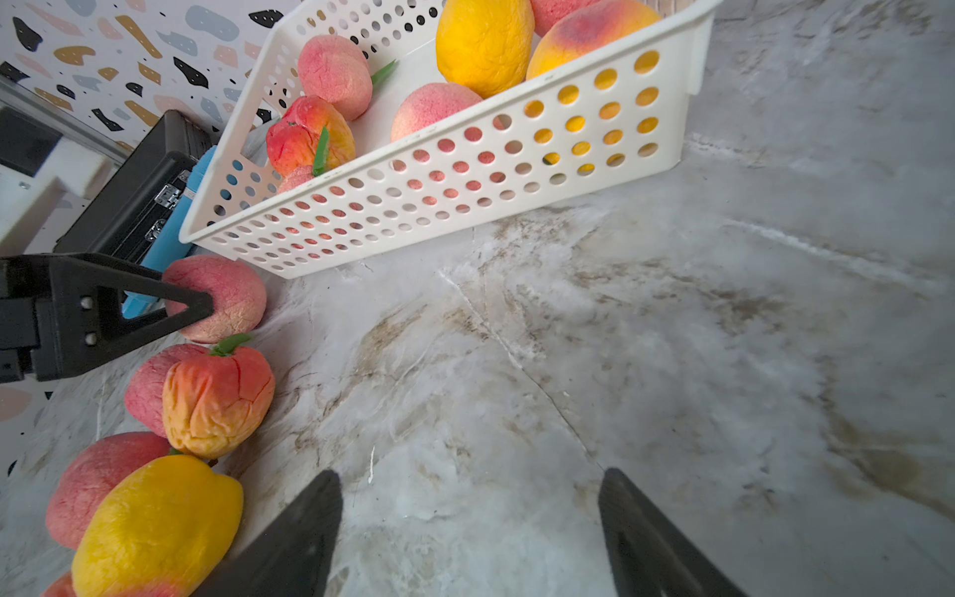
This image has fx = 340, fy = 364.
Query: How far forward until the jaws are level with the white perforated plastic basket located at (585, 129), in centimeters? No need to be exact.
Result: 11 centimeters
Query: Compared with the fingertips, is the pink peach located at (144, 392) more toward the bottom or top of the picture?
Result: top
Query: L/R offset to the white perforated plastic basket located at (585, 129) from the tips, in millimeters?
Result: right: 51 millimeters
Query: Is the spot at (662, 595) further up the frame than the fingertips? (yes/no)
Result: no
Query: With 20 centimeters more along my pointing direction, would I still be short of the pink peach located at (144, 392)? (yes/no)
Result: no
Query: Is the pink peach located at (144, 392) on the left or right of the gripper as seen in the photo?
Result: left
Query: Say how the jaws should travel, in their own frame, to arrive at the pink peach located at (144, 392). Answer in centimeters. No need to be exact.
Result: left: 23 centimeters, down: 7 centimeters, forward: 11 centimeters
